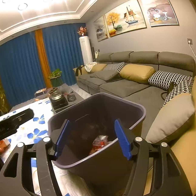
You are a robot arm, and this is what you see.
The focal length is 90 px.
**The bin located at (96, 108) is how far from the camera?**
Approximately 14.9 in.

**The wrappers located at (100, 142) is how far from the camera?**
Approximately 14.2 in.

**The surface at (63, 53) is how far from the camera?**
Approximately 115.2 in.

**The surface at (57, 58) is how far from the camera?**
Approximately 113.7 in.

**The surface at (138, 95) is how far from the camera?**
Approximately 39.1 in.

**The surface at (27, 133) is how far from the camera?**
Approximately 11.1 in.

